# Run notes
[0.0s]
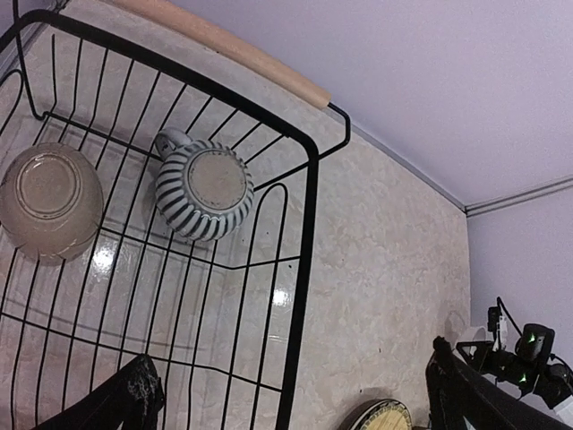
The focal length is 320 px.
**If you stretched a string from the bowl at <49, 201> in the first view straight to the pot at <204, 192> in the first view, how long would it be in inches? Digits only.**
5.5

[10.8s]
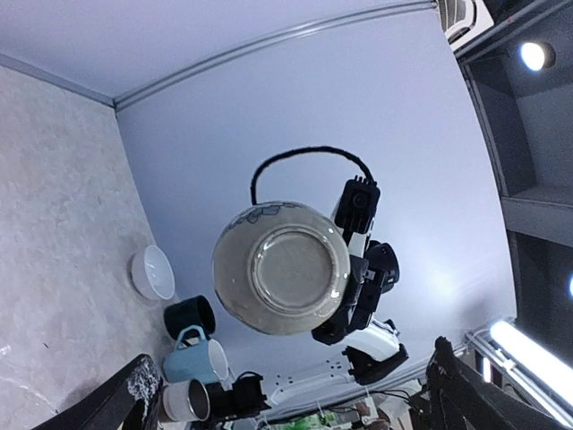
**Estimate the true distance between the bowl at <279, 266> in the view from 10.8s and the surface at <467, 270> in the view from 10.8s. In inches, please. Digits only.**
32.1

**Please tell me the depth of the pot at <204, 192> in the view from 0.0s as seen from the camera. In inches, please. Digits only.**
10.9

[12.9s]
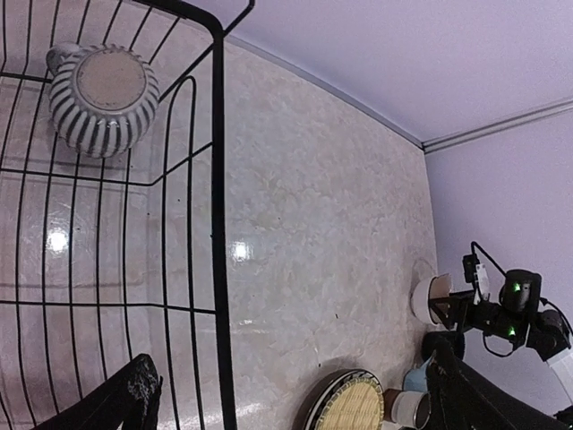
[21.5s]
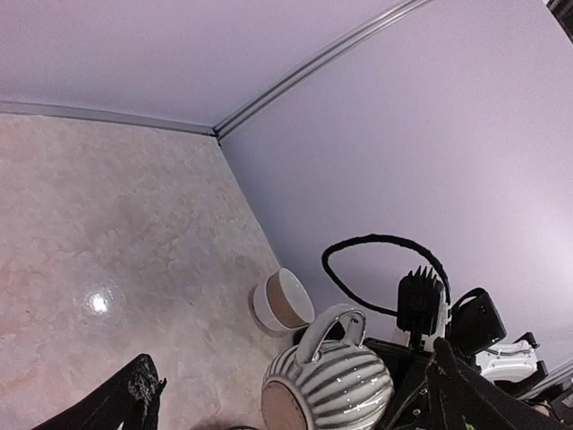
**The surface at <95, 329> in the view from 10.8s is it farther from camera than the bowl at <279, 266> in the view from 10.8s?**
Yes

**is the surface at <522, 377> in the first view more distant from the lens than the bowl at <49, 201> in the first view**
Yes

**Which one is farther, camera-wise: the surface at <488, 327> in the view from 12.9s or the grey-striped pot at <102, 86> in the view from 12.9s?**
surface at <488, 327> in the view from 12.9s

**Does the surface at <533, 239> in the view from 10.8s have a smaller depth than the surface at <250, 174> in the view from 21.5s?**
No

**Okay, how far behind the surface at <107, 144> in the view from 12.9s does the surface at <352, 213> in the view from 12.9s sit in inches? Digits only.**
13.2

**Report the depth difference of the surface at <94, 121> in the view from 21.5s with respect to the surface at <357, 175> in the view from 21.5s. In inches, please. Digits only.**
-11.1

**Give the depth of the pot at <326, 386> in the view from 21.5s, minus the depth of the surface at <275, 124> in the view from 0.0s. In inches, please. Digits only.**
-4.1

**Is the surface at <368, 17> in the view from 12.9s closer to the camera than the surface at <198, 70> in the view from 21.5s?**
Yes

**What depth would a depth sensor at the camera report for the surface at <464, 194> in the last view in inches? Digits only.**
25.0

